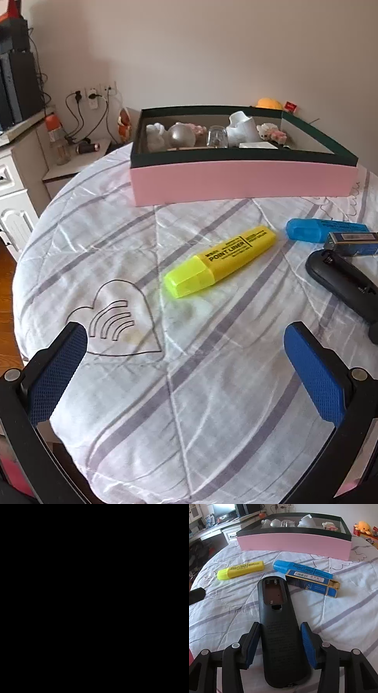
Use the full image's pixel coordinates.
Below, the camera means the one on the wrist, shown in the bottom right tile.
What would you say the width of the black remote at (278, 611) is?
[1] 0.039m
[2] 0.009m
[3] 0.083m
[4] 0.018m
1
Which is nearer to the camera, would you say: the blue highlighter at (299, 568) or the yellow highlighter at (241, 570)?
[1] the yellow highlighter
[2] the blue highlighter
2
